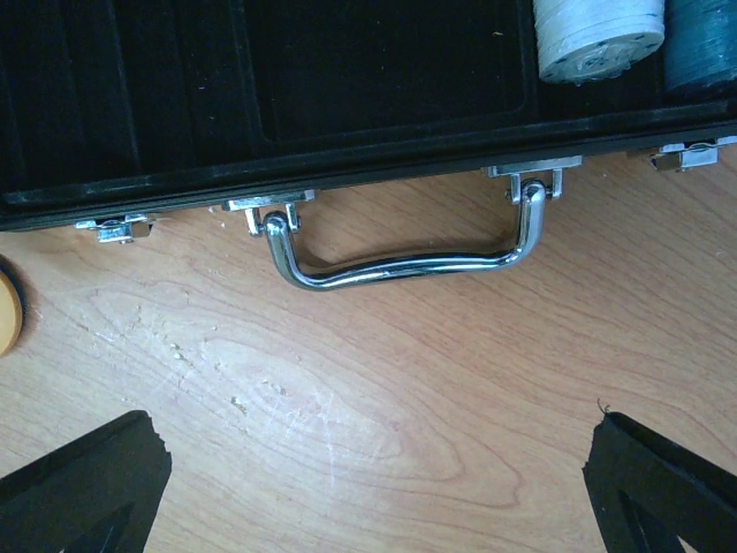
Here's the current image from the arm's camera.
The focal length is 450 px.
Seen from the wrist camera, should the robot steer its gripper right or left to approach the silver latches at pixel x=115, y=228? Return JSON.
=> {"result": "left"}
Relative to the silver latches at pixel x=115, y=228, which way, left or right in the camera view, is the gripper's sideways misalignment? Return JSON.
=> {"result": "right"}
